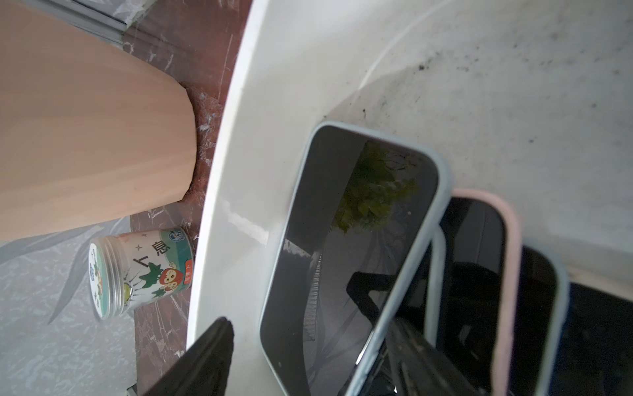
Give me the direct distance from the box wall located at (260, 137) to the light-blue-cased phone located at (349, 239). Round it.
roughly 6 cm
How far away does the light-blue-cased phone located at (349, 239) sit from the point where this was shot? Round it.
roughly 11 cm
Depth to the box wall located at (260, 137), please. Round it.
roughly 10 cm
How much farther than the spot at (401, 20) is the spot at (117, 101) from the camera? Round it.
roughly 9 cm
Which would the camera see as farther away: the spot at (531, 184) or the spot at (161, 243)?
the spot at (161, 243)
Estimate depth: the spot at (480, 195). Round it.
roughly 8 cm
